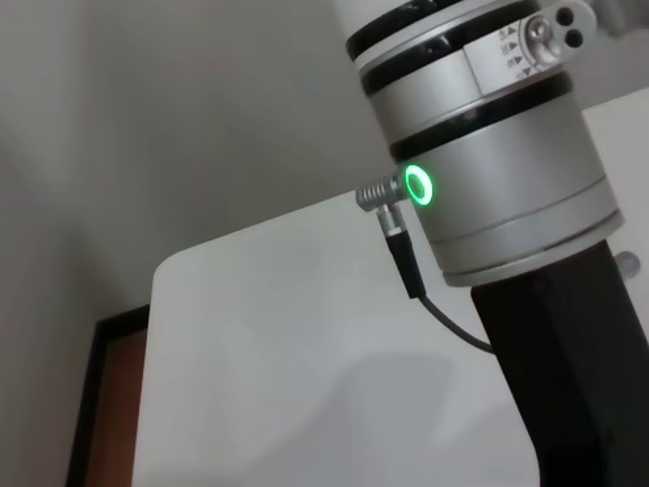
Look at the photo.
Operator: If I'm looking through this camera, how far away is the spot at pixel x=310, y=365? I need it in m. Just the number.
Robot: 0.565
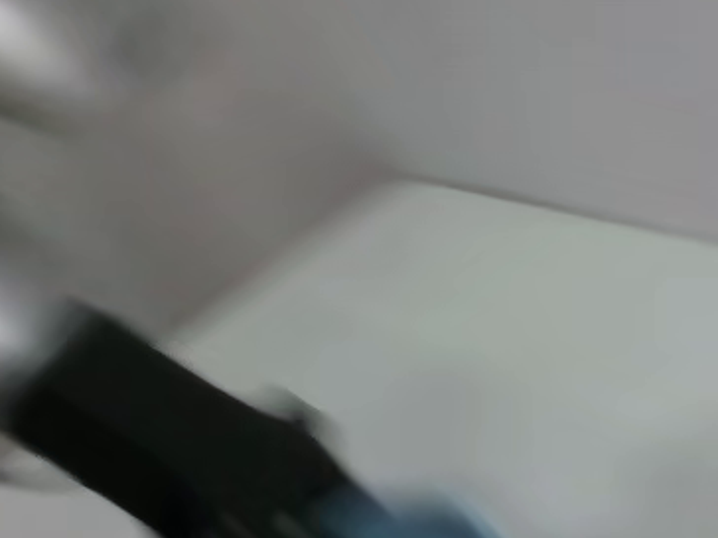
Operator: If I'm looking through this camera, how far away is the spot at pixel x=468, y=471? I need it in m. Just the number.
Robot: 0.577
